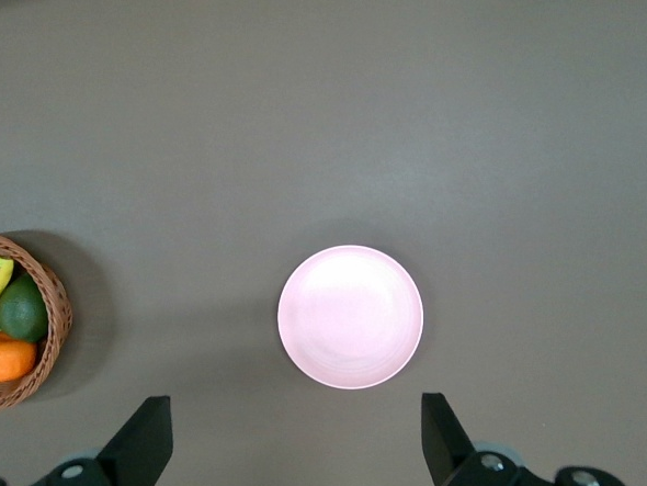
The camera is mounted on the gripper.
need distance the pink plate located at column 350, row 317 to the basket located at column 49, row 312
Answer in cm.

Approx. 39.6cm

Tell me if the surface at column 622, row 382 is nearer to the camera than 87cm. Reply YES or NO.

YES

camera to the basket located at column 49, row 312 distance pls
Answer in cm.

Approx. 54.8cm

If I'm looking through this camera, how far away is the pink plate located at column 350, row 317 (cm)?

Approx. 59.1cm

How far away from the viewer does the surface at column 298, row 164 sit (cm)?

Approx. 59.4cm

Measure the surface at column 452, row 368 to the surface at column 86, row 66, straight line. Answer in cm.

Approx. 67.4cm

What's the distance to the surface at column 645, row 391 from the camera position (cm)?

Approx. 58.2cm

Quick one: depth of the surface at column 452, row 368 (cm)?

Approx. 59.3cm

